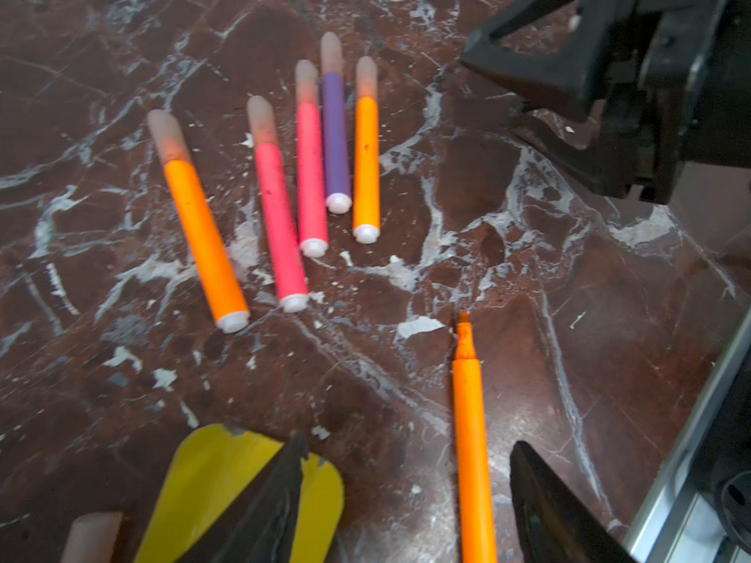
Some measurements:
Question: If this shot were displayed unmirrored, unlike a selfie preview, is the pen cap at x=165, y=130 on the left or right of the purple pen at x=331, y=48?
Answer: left

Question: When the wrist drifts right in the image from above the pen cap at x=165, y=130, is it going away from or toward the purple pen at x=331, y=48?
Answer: toward

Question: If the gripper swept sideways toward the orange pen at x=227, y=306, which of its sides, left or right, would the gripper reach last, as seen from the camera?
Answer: left

